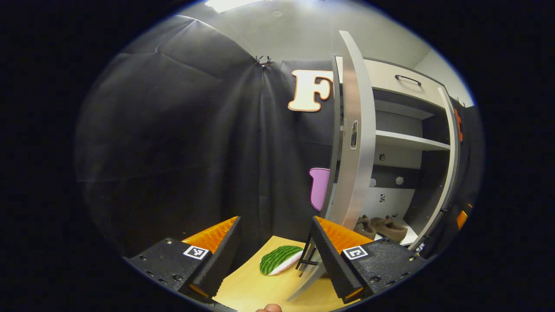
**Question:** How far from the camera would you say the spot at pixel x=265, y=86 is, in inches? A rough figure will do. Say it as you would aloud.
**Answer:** twenty-nine inches

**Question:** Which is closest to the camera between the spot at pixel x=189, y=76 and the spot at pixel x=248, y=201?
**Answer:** the spot at pixel x=189, y=76

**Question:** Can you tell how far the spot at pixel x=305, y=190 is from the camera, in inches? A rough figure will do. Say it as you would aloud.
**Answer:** twenty-eight inches

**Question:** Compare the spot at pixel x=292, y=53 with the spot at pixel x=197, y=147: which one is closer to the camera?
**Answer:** the spot at pixel x=197, y=147

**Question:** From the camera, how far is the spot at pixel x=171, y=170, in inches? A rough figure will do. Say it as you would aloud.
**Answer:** twelve inches

